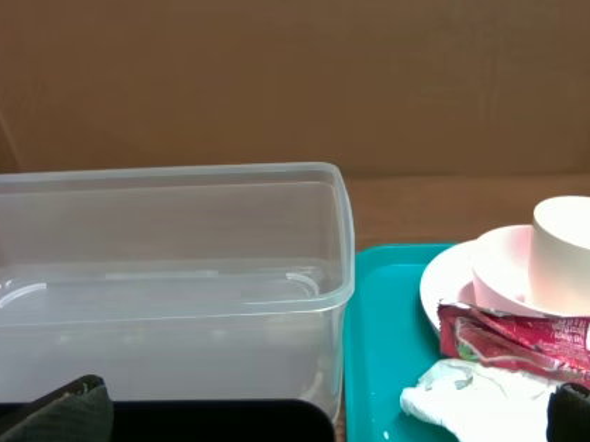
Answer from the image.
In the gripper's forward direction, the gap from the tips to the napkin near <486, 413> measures 0.11 meters.
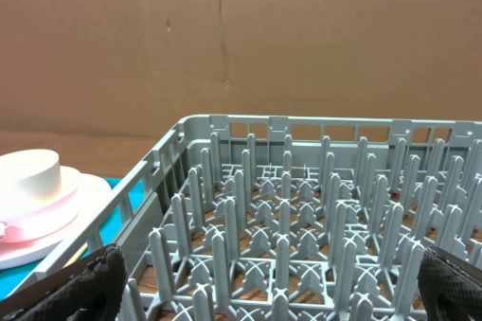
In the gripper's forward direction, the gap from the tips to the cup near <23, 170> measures 0.22 meters.
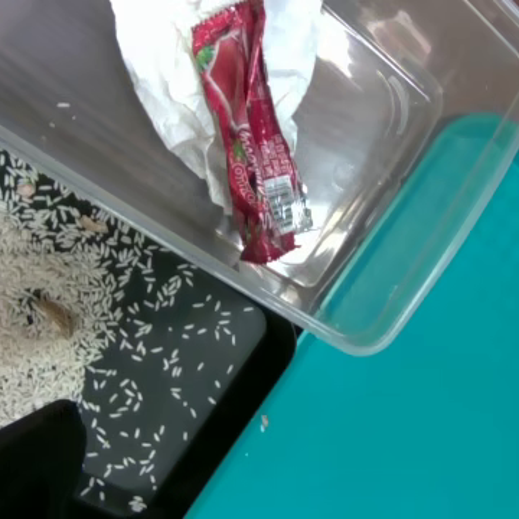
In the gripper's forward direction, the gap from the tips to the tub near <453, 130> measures 0.25 meters.
